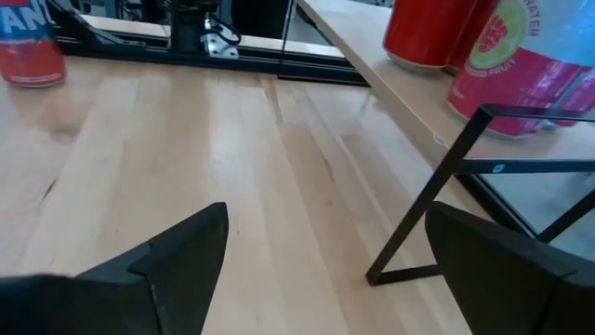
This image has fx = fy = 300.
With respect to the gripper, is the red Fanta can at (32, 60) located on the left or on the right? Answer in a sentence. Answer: To center on the red Fanta can at (32, 60), the arm must translate left.
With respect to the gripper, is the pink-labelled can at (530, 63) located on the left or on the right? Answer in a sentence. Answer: To center on the pink-labelled can at (530, 63), the arm must translate right.
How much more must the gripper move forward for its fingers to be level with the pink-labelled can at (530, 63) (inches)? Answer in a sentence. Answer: The forward distance from the fingertips along the tool axis to the pink-labelled can at (530, 63) is 3.5 in.
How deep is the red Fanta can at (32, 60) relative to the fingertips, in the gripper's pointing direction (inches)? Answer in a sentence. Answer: Projected onto the approach axis, the distance from the fingertips to the red Fanta can at (32, 60) comes to 10.9 in.
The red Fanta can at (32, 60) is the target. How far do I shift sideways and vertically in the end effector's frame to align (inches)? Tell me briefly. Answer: It's 12.6 in to the left and 1.9 in up.
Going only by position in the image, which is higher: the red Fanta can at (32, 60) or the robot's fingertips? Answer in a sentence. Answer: In the image, the red Fanta can at (32, 60) appears higher than the robot's fingertips.
